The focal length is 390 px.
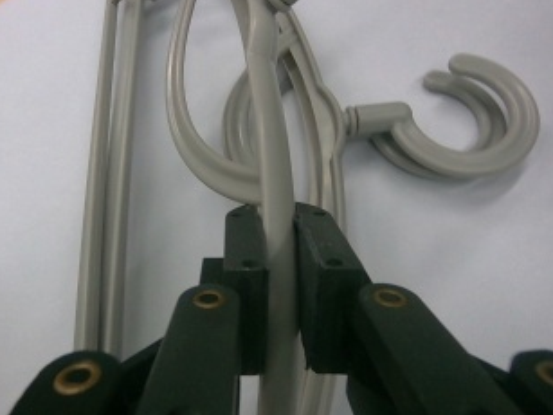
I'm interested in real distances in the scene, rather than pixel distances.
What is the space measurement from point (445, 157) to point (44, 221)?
19.0 cm

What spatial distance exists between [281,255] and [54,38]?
24.0cm

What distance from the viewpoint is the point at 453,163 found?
17.6 cm

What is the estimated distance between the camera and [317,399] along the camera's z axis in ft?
0.43

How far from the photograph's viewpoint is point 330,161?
0.587ft

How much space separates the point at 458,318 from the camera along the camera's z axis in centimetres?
15.5

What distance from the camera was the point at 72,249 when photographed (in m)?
0.18

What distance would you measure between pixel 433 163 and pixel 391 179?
0.02 meters

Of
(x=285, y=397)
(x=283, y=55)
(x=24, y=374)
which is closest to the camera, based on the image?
(x=285, y=397)

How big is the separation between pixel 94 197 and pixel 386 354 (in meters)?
0.16

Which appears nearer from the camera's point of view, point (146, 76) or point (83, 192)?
point (83, 192)

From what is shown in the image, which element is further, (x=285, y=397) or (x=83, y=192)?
(x=83, y=192)

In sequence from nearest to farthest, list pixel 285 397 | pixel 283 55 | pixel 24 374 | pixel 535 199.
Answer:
1. pixel 285 397
2. pixel 24 374
3. pixel 535 199
4. pixel 283 55

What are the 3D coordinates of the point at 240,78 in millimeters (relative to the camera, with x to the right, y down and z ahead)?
(-19, -67, 202)

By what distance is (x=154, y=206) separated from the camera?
184 mm

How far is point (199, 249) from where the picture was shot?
0.17 m

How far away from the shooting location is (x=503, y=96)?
0.19 m

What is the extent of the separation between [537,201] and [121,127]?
0.652 feet

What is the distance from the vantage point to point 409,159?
0.18 metres

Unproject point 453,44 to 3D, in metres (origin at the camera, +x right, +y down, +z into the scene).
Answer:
(0.093, -0.087, 0.216)

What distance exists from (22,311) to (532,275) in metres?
0.21

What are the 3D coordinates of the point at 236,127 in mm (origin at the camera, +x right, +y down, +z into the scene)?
(-20, -39, 188)
